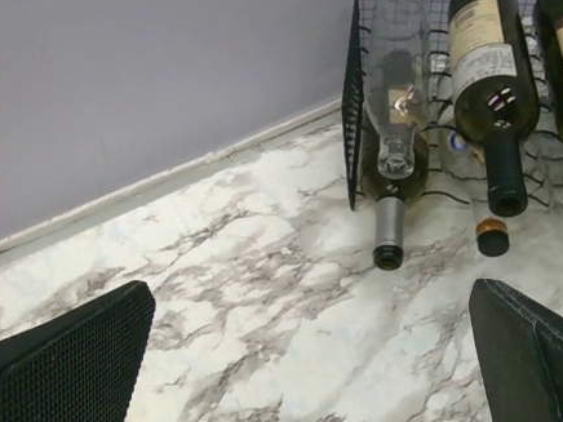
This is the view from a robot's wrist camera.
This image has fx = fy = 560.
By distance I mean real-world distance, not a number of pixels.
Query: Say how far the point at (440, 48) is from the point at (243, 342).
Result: 36.5 cm
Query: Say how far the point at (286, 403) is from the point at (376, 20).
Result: 39.0 cm
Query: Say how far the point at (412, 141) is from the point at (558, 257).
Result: 21.3 cm
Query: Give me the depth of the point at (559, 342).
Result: 9.3 cm
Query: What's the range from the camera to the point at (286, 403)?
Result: 48.6 cm
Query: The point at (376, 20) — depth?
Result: 57.8 cm
